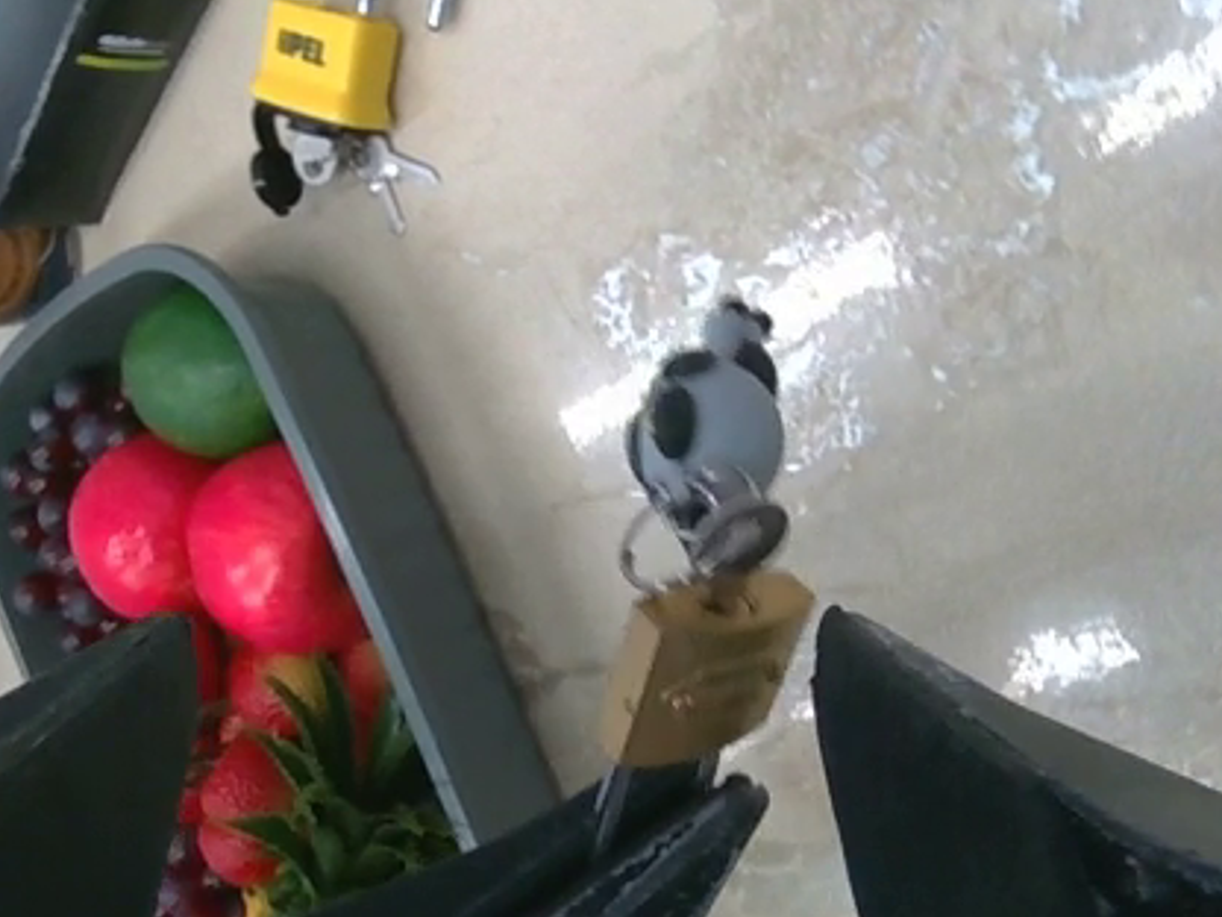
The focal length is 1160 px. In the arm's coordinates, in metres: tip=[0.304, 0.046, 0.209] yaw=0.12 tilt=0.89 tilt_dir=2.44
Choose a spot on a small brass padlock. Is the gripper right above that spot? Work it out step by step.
Small brass padlock: pixel (709, 645)
Where the gripper would land: (1004, 416)
Error right in the image ~ 0.016 m (measured in the arm's xy plane; from this camera angle, the point appears left of the landing spot)
Error up in the image ~ -0.005 m
Image right, in the arm's axes = (cos(yaw), sin(yaw)) = (cos(0.12), sin(0.12)) = (0.993, 0.120)
Image up, in the arm's axes = (-sin(yaw), cos(yaw)) = (-0.120, 0.993)
Move = error right * image right + error up * image up = 0.016 * (0.993, 0.120) + (-0.005) * (-0.120, 0.993) = (0.016, -0.003) m
Goal = tip + move = (0.304, 0.046) + (0.016, -0.003) = (0.320, 0.043) m
Length of the move = sqrt(0.016**2 + (-0.003)**2) = 0.016 m
Lined up (within 0.02 m)? 0.016 < 0.02, so yes
